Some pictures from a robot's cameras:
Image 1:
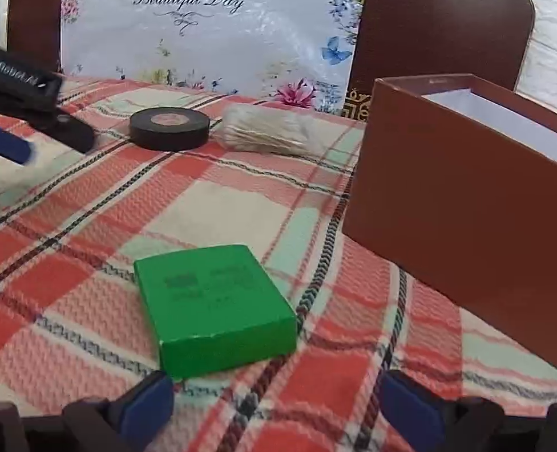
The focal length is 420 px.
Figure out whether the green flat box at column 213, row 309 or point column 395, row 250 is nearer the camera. The green flat box at column 213, row 309
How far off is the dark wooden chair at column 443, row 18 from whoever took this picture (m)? Approximately 0.434 m
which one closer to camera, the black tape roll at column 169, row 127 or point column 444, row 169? Point column 444, row 169
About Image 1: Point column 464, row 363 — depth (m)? Approximately 0.185 m
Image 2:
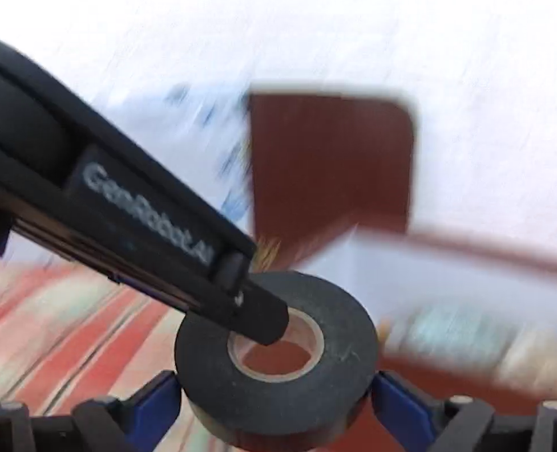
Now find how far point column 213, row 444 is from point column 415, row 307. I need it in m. Approximately 0.211 m
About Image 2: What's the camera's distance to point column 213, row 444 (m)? Approximately 0.246 m
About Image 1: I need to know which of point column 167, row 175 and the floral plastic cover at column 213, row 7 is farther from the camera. The floral plastic cover at column 213, row 7
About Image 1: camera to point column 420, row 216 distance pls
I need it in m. Approximately 0.228 m
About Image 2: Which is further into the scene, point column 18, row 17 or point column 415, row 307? Point column 18, row 17
